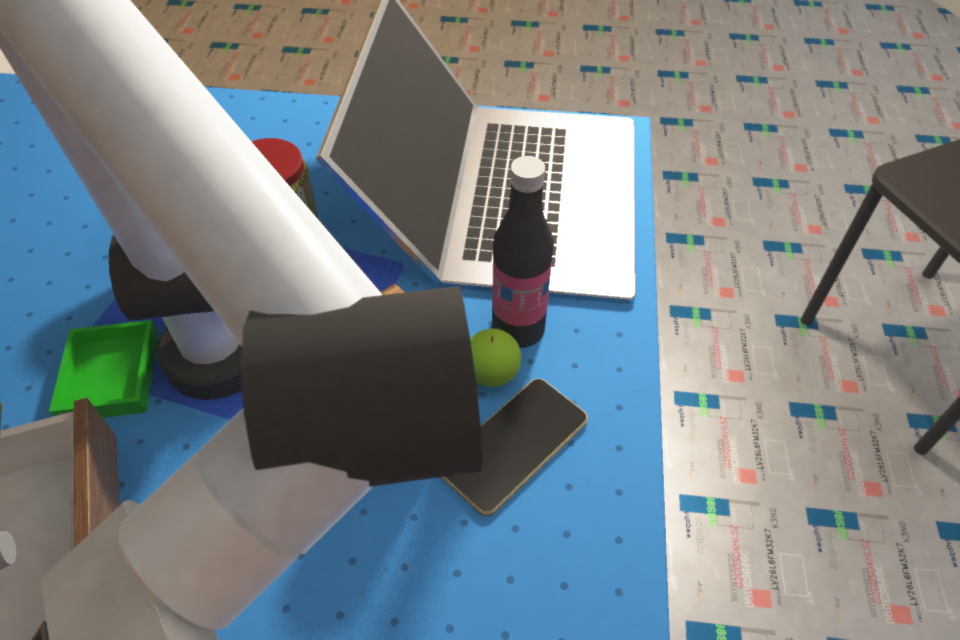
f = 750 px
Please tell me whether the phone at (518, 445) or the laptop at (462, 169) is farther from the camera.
The laptop
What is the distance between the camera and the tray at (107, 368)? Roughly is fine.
81 cm
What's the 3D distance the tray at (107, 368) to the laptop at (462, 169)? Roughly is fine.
49 cm
